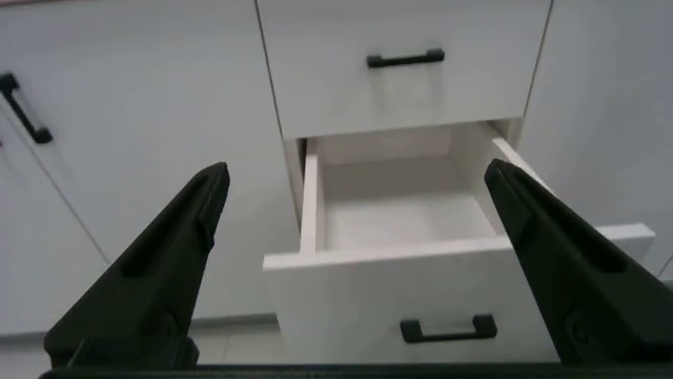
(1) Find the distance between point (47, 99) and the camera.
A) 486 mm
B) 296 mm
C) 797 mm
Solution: A)
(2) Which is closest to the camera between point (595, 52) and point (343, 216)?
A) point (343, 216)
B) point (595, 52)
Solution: B)
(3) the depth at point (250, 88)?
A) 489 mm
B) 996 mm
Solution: A)
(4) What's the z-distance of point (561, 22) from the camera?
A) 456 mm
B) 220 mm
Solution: A)
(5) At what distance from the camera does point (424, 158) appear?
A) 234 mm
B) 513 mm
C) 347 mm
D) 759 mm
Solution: D)
